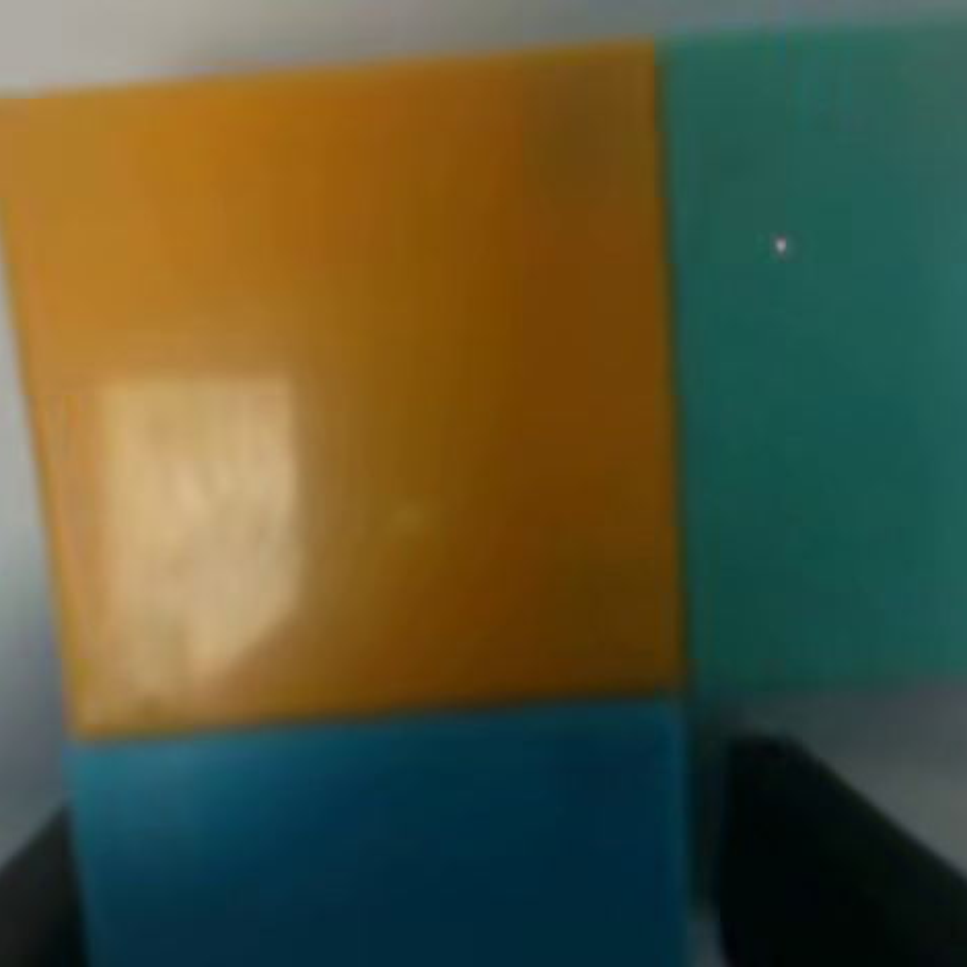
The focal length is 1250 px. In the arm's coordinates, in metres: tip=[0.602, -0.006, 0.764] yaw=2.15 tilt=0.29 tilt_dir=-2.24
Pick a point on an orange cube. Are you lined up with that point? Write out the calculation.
Orange cube: at (350, 369)
Spot straight below the gripper: (420, 807)
Error right in the image ≈ -0.005 m
Error up in the image ≈ 0.042 m
Image right, in the arm's axes = (cos(yaw), sin(yaw)) = (cos(2.15), sin(2.15)) = (-0.547, 0.837)
Image up, in the arm's axes = (-sin(yaw), cos(yaw)) = (-0.837, -0.547)
Move = error right * image right + error up * image up = -0.005 * (-0.547, 0.837) + 0.042 * (-0.837, -0.547) = (-0.032, -0.027) m
New position = tip + move = (0.602, -0.006) + (-0.032, -0.027) = (0.570, -0.033) m
Distance to move = sqrt((-0.032)^2 + (-0.027)^2) = 0.042 m
Lined up (within 0.02 m)? 0.042 >= 0.02, so no
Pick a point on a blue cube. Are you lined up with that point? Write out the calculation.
Blue cube: at (381, 844)
Spot straight below the gripper: (420, 807)
Error right in the image ≈ -0.002 m
Error up in the image ≈ 0.007 m (as if seen from straight overhead; perspective puts the point's pixel below the landing spot)
Image right, in the arm's axes = (cos(yaw), sin(yaw)) = (cos(2.15), sin(2.15)) = (-0.547, 0.837)
Image up, in the arm's axes = (-sin(yaw), cos(yaw)) = (-0.837, -0.547)
Move = error right * image right + error up * image up = -0.002 * (-0.547, 0.837) + 0.007 * (-0.837, -0.547) = (-0.005, -0.006) m
New position = tip + move = (0.602, -0.006) + (-0.005, -0.006) = (0.597, -0.012) m
Distance to move = sqrt((-0.005)^2 + (-0.006)^2) = 0.008 m
Lined up (within 0.02 m)? 0.008 < 0.02, so yes
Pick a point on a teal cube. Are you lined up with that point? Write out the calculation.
Teal cube: at (854, 350)
Spot straight below the gripper: (420, 807)
Error right in the image ≈ 0.031 m
Error up in the image ≈ 0.044 m
Image right, in the arm's axes = (cos(yaw), sin(yaw)) = (cos(2.15), sin(2.15)) = (-0.547, 0.837)
Image up, in the arm's axes = (-sin(yaw), cos(yaw)) = (-0.837, -0.547)
Move = error right * image right + error up * image up = 0.031 * (-0.547, 0.837) + 0.044 * (-0.837, -0.547) = (-0.054, 0.002) m
New position = tip + move = (0.602, -0.006) + (-0.054, 0.002) = (0.548, -0.004) m
Distance to move = sqrt((-0.054)^2 + 0.002^2) = 0.054 m
Lined up (within 0.02 m)? 0.054 >= 0.02, so no
